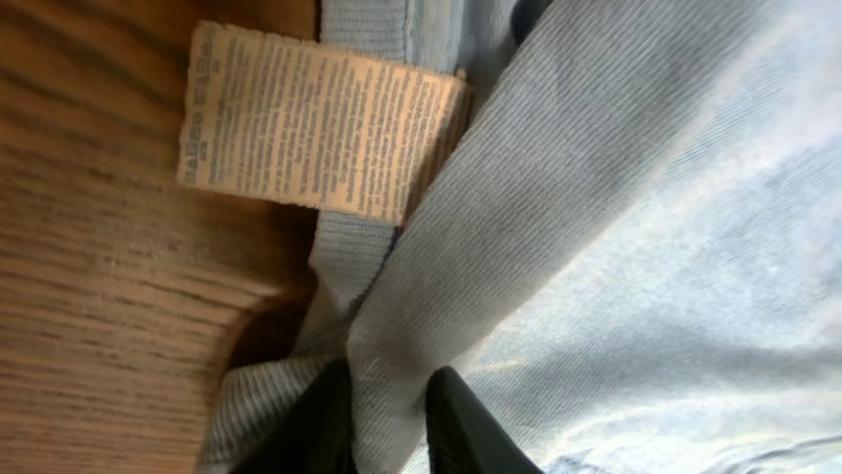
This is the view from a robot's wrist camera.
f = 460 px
Input: how far to strafe and how far to raise or lower to aim at the cloth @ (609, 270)
Round it.
Output: Shift 5 cm right and 1 cm up.
Input: Report the distance the cloth lies ahead of the fingertips along the gripper's heading. Round it.
Output: I'd say 3 cm.
